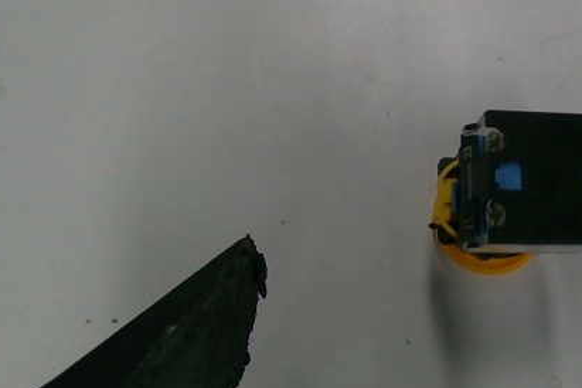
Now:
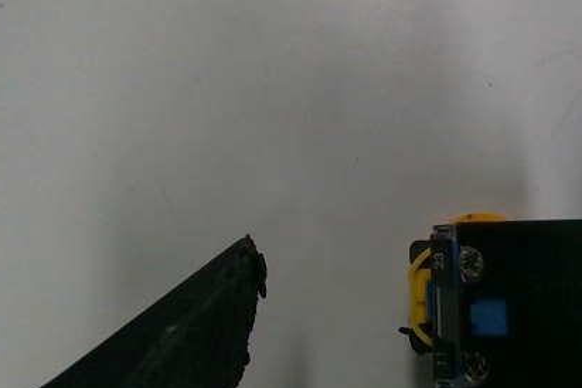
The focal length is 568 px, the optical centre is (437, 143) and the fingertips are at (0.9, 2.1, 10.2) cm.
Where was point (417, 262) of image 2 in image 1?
[443, 173]
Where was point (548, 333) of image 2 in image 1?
[550, 192]
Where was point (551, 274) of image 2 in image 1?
[553, 150]
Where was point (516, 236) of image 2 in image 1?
[528, 122]
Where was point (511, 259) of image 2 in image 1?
[525, 137]
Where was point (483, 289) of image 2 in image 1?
[505, 156]
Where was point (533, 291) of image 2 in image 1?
[540, 161]
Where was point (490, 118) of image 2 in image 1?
[499, 85]
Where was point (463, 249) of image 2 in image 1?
[489, 131]
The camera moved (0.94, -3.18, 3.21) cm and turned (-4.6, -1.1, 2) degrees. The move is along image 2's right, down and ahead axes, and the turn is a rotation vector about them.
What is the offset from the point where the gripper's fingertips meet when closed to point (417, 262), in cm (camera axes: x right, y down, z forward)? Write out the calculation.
In image 1: (443, 173)
Lens distortion: small
Corrected for the turn = (443, 173) rotated by (4.6, 1.1, -2) degrees = (454, 127)
Shift in y = 127 - 262 = -135 px
Pixels from centre = 127 - 143 = -16 px
Depth = (focal length · move down - pixels from centre · move ahead) / shift = (568 · (-3.18) - (-16) · 3.21) / (-135) = (-1806.24 - (-51.36)) / (-135) = -1754.88 / (-135) = 13.0 cm
Right of the camera = (x - centre x) · depth / focal length = (417 - 437) · 13.0 / 568 = -0.5 cm
Down from the camera = (y - centre y) · depth / focal length = (262 - 143) · 13.0 / 568 = 2.7 cm
Offset = (right, down, depth) - fingertips = (-0.5, 2.7, 13.0) - (0.9, 2.1, 10.2) = (-1.4, 0.6, 2.8) cm
Between the fingers? no
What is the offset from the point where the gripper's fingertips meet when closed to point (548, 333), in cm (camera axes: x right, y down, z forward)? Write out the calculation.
In image 1: (550, 192)
Lens distortion: small
Corrected for the turn = (550, 192) rotated by (4.6, 1.1, -2) degrees = (562, 142)
Shift in y = 142 - 333 = -191 px
Pixels from centre = 142 - 143 = -1 px
Depth = (focal length · move down - pixels from centre · move ahead) / shift = (568 · (-3.18) - (-1) · 3.21) / (-191) = (-1806.24 - (-3.21)) / (-191) = -1803.03 / (-191) = 9.4 cm
Right of the camera = (x - centre x) · depth / focal length = (548 - 437) · 9.4 / 568 = 1.8 cm
Down from the camera = (y - centre y) · depth / focal length = (333 - 143) · 9.4 / 568 = 3.1 cm
Offset = (right, down, depth) - fingertips = (1.8, 3.1, 9.4) - (0.9, 2.1, 10.2) = (0.9, 1.0, -0.8) cm
Between the fingers? yes
